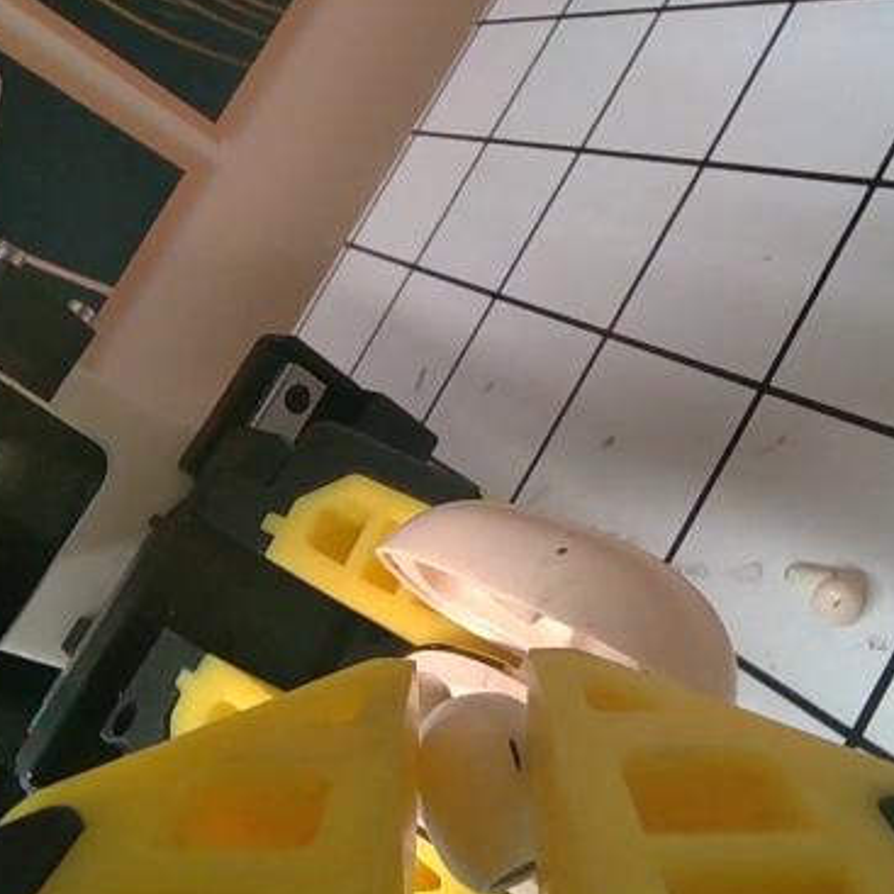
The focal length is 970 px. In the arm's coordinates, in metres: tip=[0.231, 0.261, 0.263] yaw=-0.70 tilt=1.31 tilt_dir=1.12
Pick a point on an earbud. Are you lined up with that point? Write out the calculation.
Earbud: pixel (476, 788)
Going straight down, the gripper lands at: (471, 703)
Offset right in the picture ≈ 0.002 m
Offset up in the picture ≈ -0.009 m
Picture right, in the arm's axes = (cos(yaw), sin(yaw)) = (cos(-0.70), sin(-0.70)) = (0.765, -0.644)
Picture up, in the arm's axes = (-sin(yaw), cos(yaw)) = (0.644, 0.765)
Move = offset right × picture right + offset up × picture up = 0.002 × (0.765, -0.644) + (-0.009) × (0.644, 0.765) = (-0.004, -0.008) m
New position = tip + move = (0.231, 0.261) + (-0.004, -0.008) = (0.227, 0.253) m
Distance to move = √((-0.004)² + (-0.008)²) = 0.009 m
Lined up (within 0.02 m)? 0.009 < 0.02, so yes
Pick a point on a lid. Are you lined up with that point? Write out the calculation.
Lid: pixel (529, 580)
Going straight down, the gripper lands at: (471, 703)
Offset right in the picture ≈ 0.001 m
Offset up in the picture ≈ 0.017 m
Picture right, in the arm's axes = (cos(yaw), sin(yaw)) = (cos(-0.70), sin(-0.70)) = (0.765, -0.644)
Picture up, in the arm's axes = (-sin(yaw), cos(yaw)) = (0.644, 0.765)
Move = offset right × picture right + offset up × picture up = 0.001 × (0.765, -0.644) + 0.017 × (0.644, 0.765) = (0.012, 0.012) m
New position = tip + move = (0.231, 0.261) + (0.012, 0.012) = (0.243, 0.273) m
Distance to move = √(0.012² + 0.012²) = 0.017 m
Lined up (within 0.02 m)? 0.017 < 0.02, so yes
